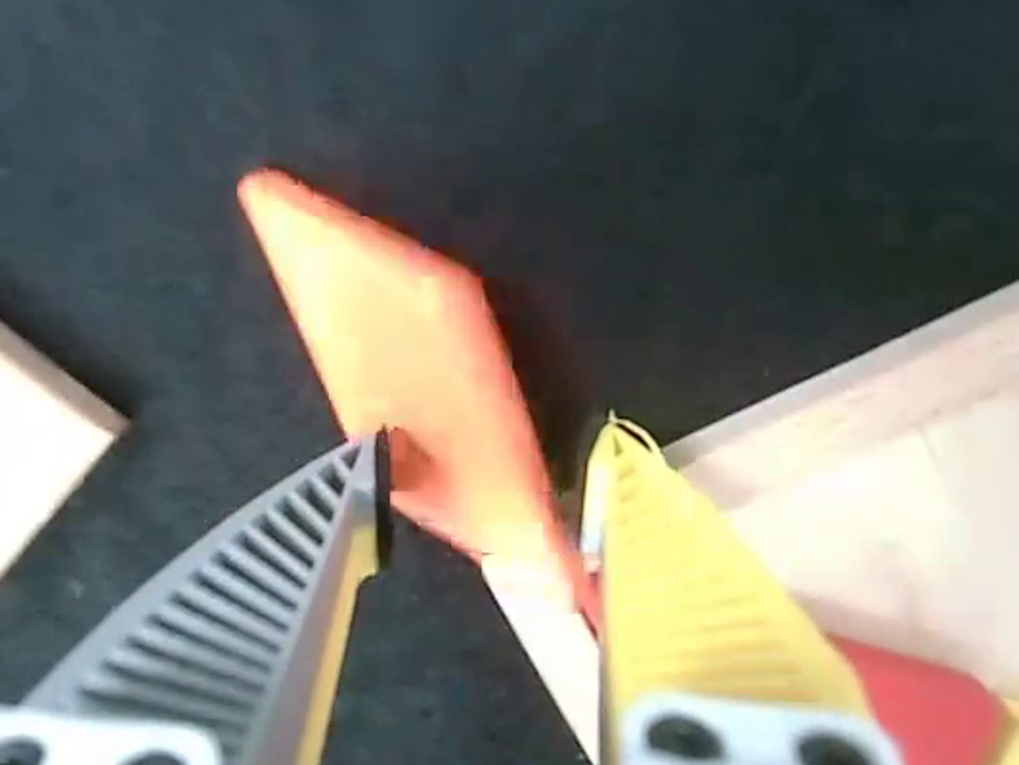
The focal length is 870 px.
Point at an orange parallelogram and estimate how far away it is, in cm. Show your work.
Location: (404, 368)
Opposite edges: (341, 424), (506, 348)
Size in the image = √((506 − 341)² + (424 − 348)²) = 182 px
Physical size ≈ 2.6 cm
Distance from the camera = focal length × physical size / size in the image = 870 × 2.6 / 182 = 12.4 cm
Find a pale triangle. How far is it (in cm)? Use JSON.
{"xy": [2, 425], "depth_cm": 12.0}
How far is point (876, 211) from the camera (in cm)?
11.7
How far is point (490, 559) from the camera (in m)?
0.128
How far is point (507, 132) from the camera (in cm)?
11.4
